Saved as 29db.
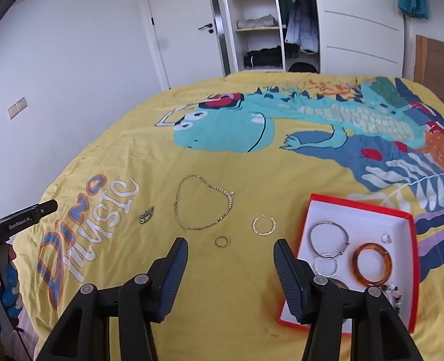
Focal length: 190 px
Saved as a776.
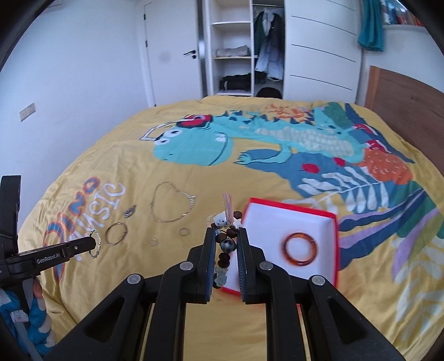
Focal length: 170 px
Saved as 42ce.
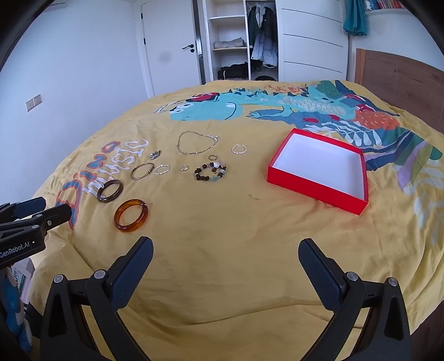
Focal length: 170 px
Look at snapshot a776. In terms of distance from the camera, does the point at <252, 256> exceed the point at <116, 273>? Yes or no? no
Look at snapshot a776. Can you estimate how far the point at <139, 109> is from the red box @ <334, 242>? approximately 256.6 cm
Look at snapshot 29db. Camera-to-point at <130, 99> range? approximately 183.3 cm
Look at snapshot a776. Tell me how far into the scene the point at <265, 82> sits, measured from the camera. approximately 143.4 cm
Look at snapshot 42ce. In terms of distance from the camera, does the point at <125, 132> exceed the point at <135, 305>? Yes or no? yes
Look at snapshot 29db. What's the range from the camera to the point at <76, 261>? approximately 29.8 cm
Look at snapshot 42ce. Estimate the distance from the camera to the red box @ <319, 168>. approximately 35.4 cm
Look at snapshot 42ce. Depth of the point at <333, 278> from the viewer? approximately 5.9 cm
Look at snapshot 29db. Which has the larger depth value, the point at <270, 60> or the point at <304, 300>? the point at <270, 60>
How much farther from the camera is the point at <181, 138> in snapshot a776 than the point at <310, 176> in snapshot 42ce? 35.0 cm
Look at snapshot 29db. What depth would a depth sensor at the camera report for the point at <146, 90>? approximately 202.9 cm
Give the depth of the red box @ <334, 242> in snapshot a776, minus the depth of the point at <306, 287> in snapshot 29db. 22.4 cm
